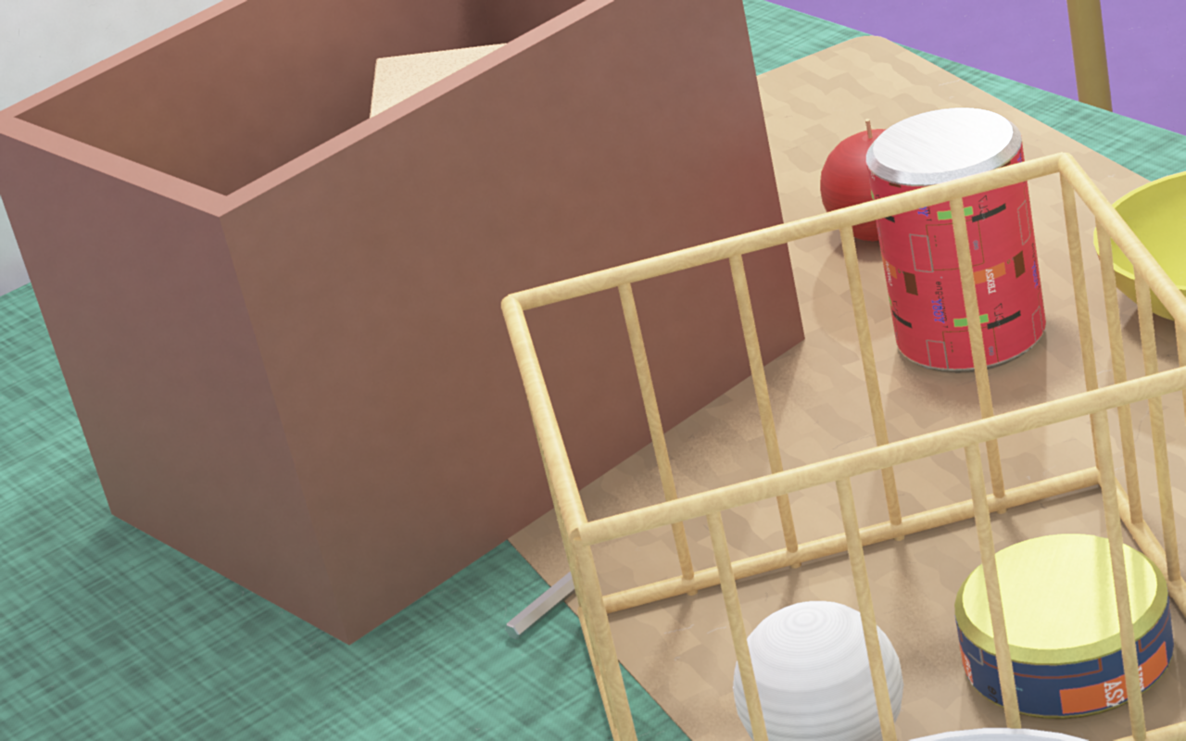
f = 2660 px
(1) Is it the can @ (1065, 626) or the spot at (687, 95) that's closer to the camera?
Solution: The can @ (1065, 626).
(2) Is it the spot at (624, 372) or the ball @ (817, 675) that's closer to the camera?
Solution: The ball @ (817, 675).
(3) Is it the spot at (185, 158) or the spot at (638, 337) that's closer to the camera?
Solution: The spot at (638, 337).
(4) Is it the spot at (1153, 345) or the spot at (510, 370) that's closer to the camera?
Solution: The spot at (1153, 345).
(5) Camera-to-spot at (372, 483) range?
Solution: 118.0 cm.
